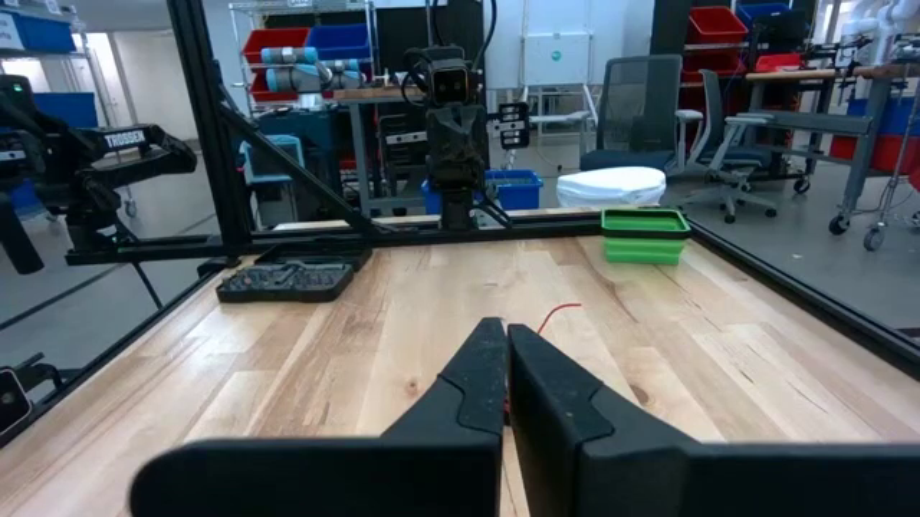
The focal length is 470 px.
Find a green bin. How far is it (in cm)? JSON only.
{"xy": [647, 231], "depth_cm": 61.6}
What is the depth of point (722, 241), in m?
0.65
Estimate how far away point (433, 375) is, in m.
0.42
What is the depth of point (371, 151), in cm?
268.9
